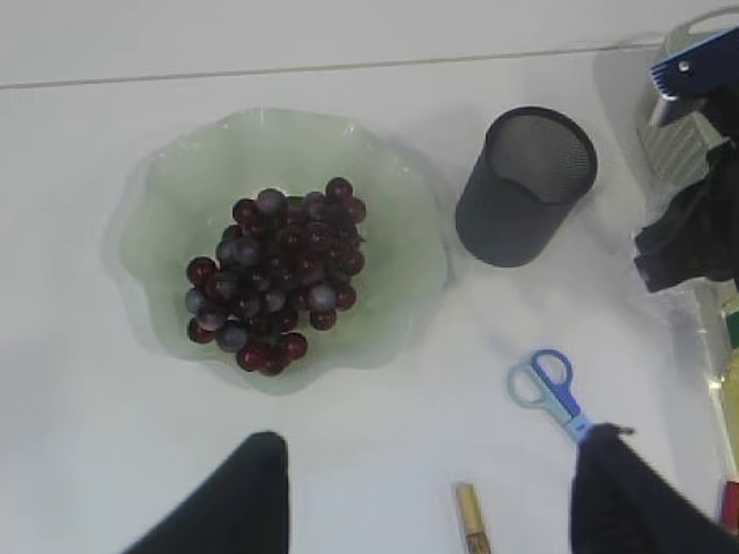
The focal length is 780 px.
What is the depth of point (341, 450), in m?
0.542
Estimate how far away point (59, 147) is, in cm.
60.0
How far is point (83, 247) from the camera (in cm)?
57.0
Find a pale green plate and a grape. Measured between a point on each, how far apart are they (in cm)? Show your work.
Pale green plate: at (261, 147), depth ~ 59.0 cm
Grape: at (201, 266), depth ~ 48.8 cm
Gap in the image plane ~ 9.3 cm
Depth gap = 59.0 - 48.8 = 10.2 cm
Distance = sqrt(gap in the image plane**2 + depth gap**2) = sqrt(9.3**2 + 10.2**2) = 13.8 cm
